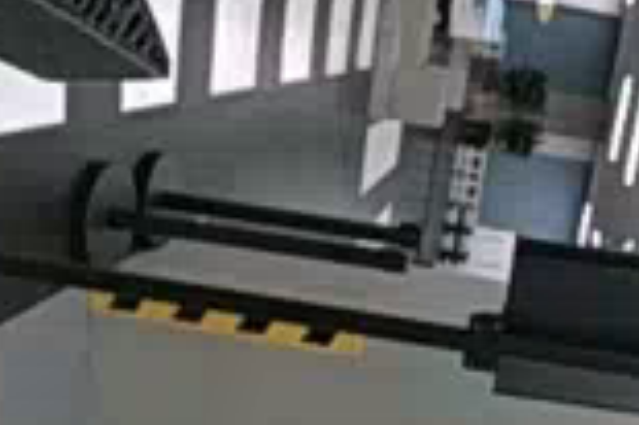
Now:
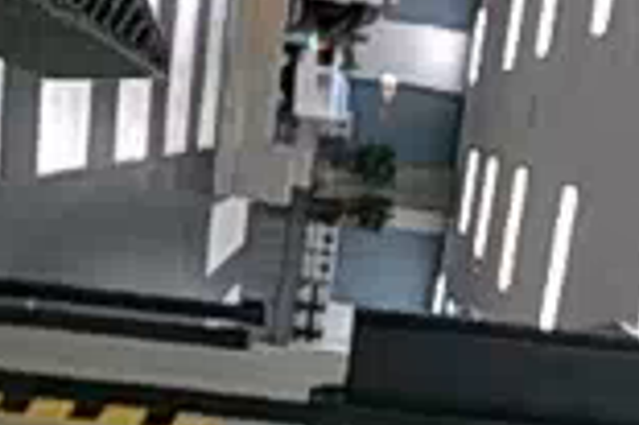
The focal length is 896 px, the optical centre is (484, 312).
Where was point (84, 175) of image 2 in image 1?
[253, 95]
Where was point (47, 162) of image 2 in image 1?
[219, 82]
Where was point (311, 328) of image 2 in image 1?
[457, 250]
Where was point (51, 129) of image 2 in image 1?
[224, 50]
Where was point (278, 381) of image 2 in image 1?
[434, 306]
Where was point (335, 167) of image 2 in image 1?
[487, 90]
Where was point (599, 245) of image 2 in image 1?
out of view
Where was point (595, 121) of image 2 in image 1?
out of view
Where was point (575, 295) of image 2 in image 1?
out of view
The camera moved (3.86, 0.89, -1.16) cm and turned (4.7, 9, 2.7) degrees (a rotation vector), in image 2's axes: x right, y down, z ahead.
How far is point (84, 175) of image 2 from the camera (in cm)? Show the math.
Same point in image 1: (253, 95)
Lens distortion: small
Corrected for the turn = (253, 95) rotated by (-4.7, -9, -2.7) degrees = (92, 177)
Disparity in x = 92 - 84 = 8 px, too small to triangulate
Depth ≈ 351.4 cm
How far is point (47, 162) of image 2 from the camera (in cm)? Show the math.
Same point in image 1: (219, 82)
Lens distortion: small
Corrected for the turn = (219, 82) rotated by (-4.7, -9, -2.7) degrees = (54, 164)
Disparity in x = 54 - 47 = 7 px, too small to triangulate
Depth ≈ 310.1 cm
